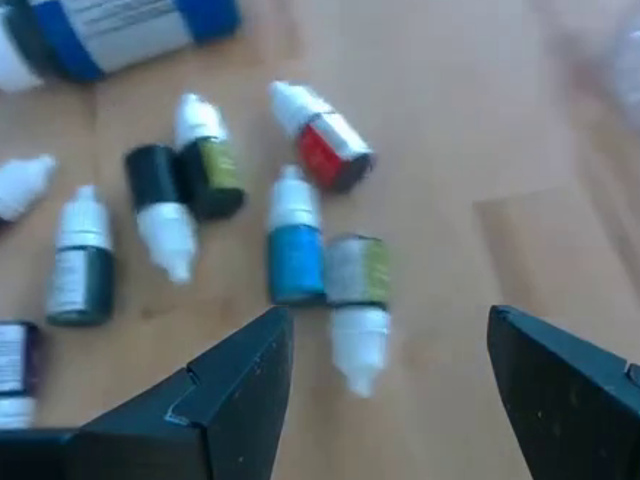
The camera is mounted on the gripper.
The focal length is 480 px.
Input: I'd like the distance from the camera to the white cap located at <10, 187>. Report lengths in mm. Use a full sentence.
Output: From the lens, the white cap located at <10, 187> is about 164 millimeters away.
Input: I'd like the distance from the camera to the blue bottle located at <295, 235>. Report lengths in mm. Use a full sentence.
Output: From the lens, the blue bottle located at <295, 235> is about 152 millimeters away.
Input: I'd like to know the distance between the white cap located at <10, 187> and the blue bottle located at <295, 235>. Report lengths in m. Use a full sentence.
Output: distance from the white cap located at <10, 187> to the blue bottle located at <295, 235> is roughly 0.103 meters
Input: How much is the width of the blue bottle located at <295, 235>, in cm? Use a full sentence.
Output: Edge to edge, the blue bottle located at <295, 235> spans 1.7 centimeters.
